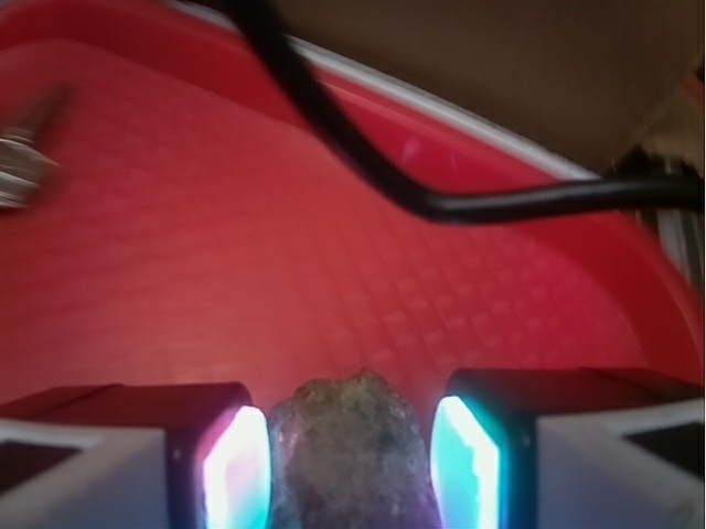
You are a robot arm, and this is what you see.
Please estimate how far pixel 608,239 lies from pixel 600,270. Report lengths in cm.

1.2 cm

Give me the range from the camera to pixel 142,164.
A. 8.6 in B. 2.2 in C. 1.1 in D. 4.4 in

D

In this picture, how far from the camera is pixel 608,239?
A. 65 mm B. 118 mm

B

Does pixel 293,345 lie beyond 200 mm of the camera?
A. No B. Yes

A

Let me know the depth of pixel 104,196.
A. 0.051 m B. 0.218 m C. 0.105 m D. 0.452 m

C

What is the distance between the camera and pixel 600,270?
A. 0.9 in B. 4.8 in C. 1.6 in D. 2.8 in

B

